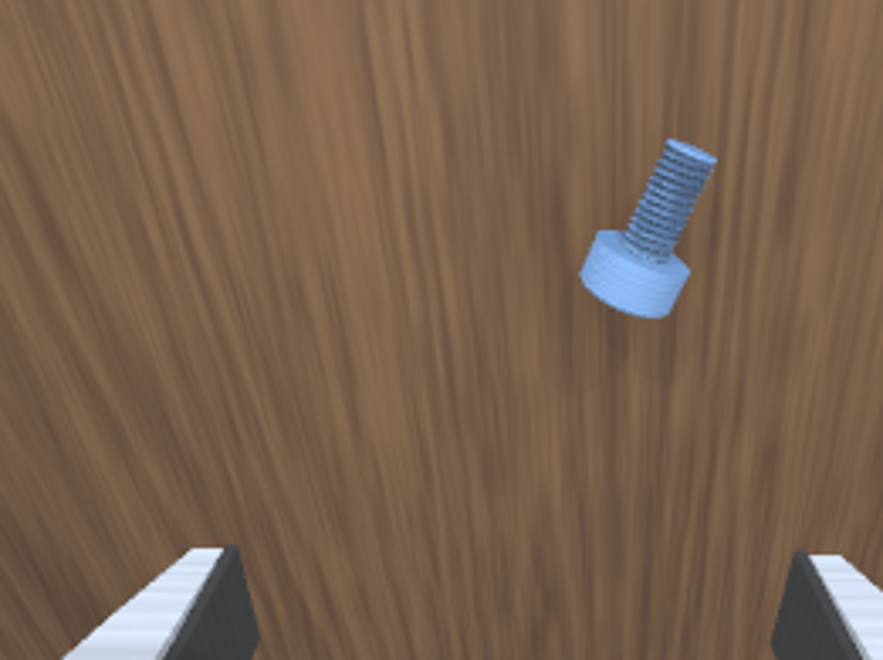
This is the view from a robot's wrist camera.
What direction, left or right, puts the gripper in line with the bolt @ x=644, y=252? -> right
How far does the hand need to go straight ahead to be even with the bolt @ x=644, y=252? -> Around 12.7 cm to go.
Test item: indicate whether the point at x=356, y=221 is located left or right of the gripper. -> Left, judging by the image.
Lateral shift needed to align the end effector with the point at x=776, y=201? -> Looks like 8.1 cm to the right.
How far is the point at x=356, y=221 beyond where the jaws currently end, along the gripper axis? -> Roughly 15.0 cm ahead of the tips.
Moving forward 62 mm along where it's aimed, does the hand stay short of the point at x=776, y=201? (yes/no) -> yes
